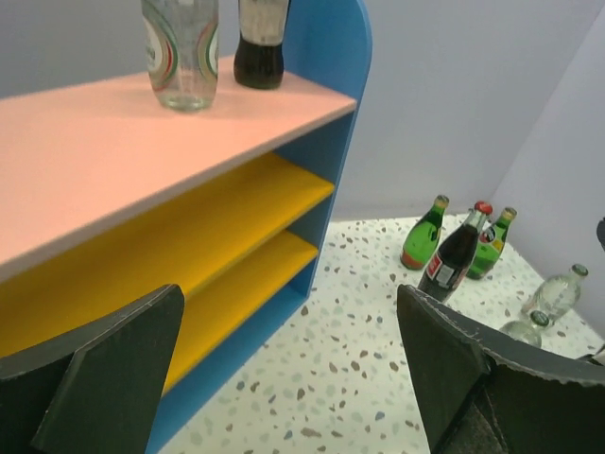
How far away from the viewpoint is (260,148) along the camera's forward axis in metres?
0.344

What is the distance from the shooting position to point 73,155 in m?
0.282

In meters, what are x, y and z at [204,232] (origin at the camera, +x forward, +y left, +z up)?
(0.429, 0.121, -0.003)

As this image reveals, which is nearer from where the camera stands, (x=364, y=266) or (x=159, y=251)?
(x=159, y=251)

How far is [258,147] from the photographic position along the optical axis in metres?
0.341

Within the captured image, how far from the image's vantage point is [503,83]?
0.848 m

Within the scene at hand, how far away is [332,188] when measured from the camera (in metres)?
0.552

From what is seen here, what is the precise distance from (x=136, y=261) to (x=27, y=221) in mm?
160

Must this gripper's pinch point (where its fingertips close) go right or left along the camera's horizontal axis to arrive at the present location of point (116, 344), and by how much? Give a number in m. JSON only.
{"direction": "left", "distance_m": 0.042}

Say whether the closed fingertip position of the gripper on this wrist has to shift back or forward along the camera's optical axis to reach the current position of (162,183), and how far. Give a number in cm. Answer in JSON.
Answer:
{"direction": "forward", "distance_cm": 12.5}

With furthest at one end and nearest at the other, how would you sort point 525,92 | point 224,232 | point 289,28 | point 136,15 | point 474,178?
1. point 474,178
2. point 525,92
3. point 136,15
4. point 289,28
5. point 224,232

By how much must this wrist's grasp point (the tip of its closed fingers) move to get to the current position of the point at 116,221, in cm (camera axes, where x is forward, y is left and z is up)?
(10.1, 12.3, 3.0)

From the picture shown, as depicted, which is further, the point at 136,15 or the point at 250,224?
the point at 136,15

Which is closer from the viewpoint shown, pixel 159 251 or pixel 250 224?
pixel 159 251

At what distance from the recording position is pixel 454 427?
9.2 cm

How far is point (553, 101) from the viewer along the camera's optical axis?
35.81 inches

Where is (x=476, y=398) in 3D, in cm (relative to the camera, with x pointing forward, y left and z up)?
(8.0, -3.7, -3.7)

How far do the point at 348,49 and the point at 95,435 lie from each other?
45.8 centimetres

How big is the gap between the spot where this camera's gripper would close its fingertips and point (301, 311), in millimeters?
574

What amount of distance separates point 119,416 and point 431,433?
0.088 metres

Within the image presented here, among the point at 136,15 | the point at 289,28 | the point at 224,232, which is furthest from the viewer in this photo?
the point at 136,15

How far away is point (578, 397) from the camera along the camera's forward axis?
0.051 m

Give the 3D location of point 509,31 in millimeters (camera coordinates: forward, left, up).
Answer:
(766, -424, 417)

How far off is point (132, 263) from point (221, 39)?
1.460 ft

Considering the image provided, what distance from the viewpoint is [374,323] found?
716 mm

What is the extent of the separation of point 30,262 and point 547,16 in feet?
3.236

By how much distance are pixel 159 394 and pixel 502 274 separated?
929mm
